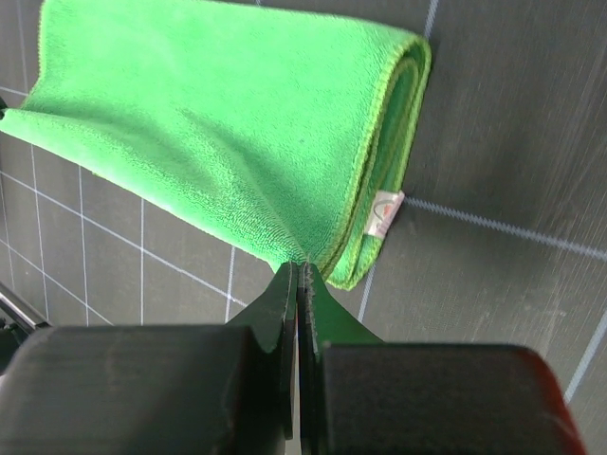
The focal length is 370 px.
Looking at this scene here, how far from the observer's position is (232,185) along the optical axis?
17.7 cm

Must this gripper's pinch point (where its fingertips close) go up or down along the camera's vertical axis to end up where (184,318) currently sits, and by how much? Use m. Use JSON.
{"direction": "down", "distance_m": 0.061}

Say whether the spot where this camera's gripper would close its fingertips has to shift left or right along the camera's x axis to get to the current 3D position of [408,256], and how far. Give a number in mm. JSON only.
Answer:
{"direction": "right", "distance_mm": 57}

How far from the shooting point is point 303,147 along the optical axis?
192mm

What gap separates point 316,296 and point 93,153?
0.184 meters

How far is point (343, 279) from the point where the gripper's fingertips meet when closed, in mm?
62

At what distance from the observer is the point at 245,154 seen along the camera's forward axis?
205 mm

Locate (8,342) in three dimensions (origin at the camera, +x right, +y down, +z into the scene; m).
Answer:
(-0.413, 0.161, 0.511)

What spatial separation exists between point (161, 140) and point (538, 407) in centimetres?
23.1

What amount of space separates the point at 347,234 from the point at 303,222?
2.1cm

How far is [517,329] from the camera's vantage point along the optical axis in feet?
0.570

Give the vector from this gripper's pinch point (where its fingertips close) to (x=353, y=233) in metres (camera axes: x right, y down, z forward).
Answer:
(0.028, -0.015, 0.046)

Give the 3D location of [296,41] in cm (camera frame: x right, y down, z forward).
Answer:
(-0.4, -9.7, 19.2)

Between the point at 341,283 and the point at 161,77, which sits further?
the point at 161,77

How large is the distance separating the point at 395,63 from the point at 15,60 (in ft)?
1.444

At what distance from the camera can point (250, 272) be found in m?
0.264

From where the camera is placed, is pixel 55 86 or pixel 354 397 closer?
pixel 354 397

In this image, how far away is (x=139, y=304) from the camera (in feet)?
1.168

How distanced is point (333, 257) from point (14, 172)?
48.7cm

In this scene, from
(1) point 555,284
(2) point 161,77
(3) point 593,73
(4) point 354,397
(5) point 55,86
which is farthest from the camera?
(5) point 55,86

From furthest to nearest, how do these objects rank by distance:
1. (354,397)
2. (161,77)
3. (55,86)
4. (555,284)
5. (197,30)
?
(55,86) → (161,77) → (197,30) → (555,284) → (354,397)

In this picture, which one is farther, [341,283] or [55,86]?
[55,86]

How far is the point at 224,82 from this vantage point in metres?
0.220

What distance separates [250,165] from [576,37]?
0.494 ft

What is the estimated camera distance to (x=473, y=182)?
0.171m

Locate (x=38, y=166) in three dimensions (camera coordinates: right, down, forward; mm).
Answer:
(-305, -69, 420)

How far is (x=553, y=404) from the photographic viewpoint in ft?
0.100
